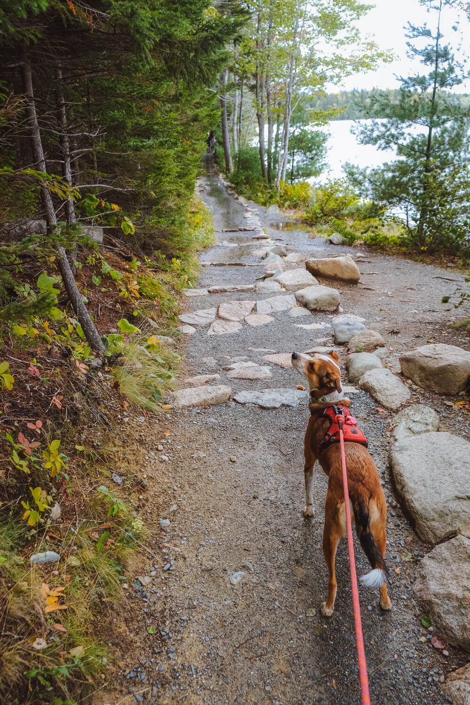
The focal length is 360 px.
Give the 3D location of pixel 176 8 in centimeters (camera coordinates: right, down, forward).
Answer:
(-59, -350, 369)

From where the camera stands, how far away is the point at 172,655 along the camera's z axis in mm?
2018

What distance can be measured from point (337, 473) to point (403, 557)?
3.04 feet

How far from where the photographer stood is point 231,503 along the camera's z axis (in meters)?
3.04

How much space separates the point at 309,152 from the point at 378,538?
1055 inches

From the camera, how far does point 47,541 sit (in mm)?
2141

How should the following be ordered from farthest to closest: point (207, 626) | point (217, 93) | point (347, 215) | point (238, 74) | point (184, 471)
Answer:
point (238, 74) > point (347, 215) > point (217, 93) > point (184, 471) > point (207, 626)

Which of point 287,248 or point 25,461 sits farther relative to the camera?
point 287,248

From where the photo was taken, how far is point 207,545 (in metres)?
2.69

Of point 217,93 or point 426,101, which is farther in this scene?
point 426,101

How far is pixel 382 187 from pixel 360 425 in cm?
889

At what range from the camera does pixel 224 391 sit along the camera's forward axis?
174 inches

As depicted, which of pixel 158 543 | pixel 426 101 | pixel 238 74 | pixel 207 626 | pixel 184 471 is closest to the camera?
pixel 207 626

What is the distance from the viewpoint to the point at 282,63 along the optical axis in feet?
54.7

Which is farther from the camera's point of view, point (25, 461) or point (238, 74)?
point (238, 74)

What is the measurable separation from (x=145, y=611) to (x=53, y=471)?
1.02 metres

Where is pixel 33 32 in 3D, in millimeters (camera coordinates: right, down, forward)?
(-1460, -2323, 2631)

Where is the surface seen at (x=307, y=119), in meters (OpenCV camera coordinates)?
(4.45, -14.39, 22.38)

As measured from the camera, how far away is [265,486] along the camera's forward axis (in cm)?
320

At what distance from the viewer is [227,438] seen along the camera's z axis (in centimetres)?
382

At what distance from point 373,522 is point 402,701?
82 cm

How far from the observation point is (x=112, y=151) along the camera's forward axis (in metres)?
4.73

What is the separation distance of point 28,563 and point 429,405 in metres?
3.77
